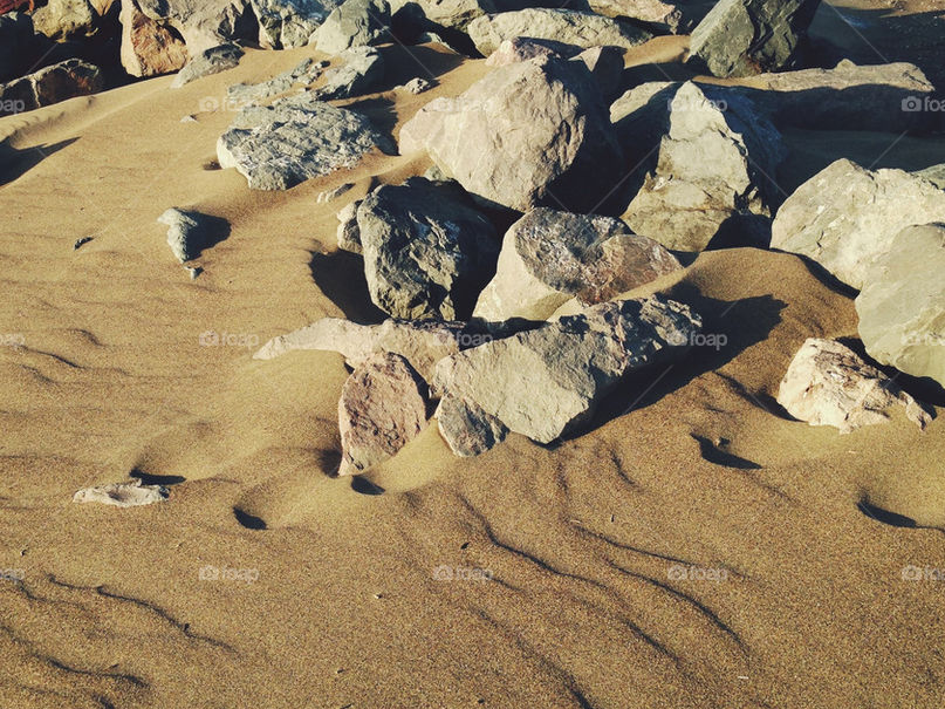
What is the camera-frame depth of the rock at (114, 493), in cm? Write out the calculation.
Edge pixels: (72, 498), (168, 490)
Actual size parallel to the image plane ≈ 37.1 cm
Size in the image = √((168 - 72)² + (498 - 490)²) = 96 px
Focal length ≈ 970 px
Depth = focal length · actual size / size in the image = 970 · 37.1 / 96 = 374.9 cm
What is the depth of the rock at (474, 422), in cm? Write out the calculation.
Edge pixels: (442, 396), (504, 439)
Actual size parallel to the image plane ≈ 28.8 cm
Size in the image = √((504 - 442)² + (439 - 396)²) = 75 px
Depth = focal length · actual size / size in the image = 970 · 28.8 / 75 = 372.5 cm
